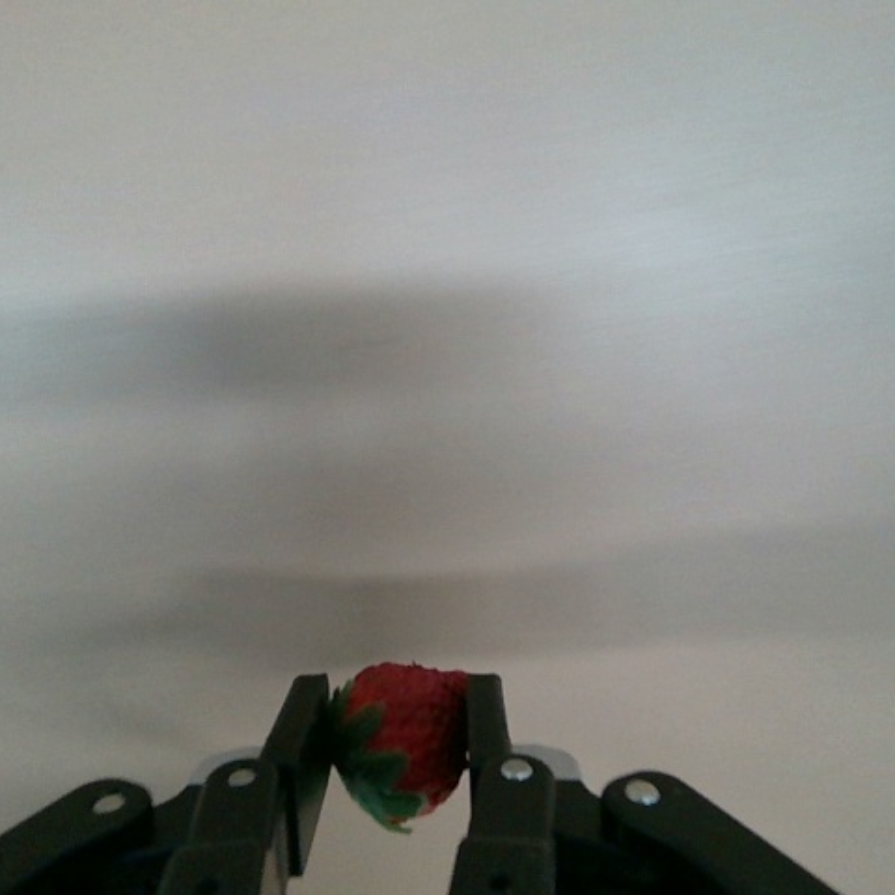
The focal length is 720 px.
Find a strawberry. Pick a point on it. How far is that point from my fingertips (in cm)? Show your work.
Where the fingertips would meet: at (397, 713), depth ≈ 16.4 cm
Strawberry: at (396, 716), depth ≈ 14.4 cm
Forward = object depth − fingertip depth = 14.4 − 16.4 = -2.0 cm
Right of the fingertips ≈ 0.1 cm
Down from the fingertips ≈ -0.7 cm
Distance = √(forward² + right² + down²) = √((-2.0)² + 0.1² + (-0.7)²) = 2.1 cm
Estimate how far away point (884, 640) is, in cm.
22.3
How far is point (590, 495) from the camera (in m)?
0.217
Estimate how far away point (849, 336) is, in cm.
20.3
